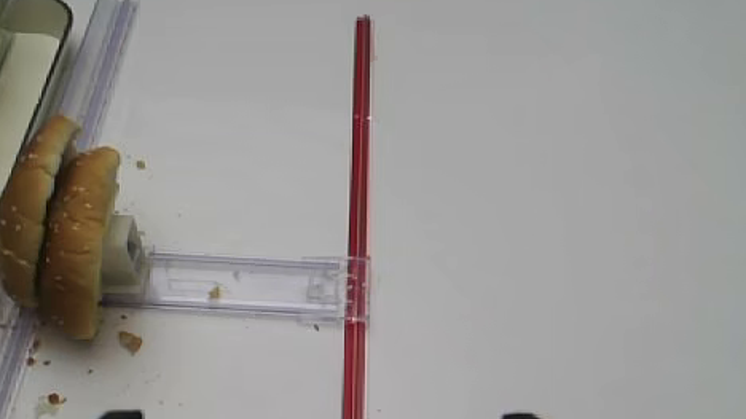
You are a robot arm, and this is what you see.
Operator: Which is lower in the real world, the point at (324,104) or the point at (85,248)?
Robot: the point at (324,104)
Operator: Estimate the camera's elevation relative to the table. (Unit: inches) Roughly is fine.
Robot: 13 inches
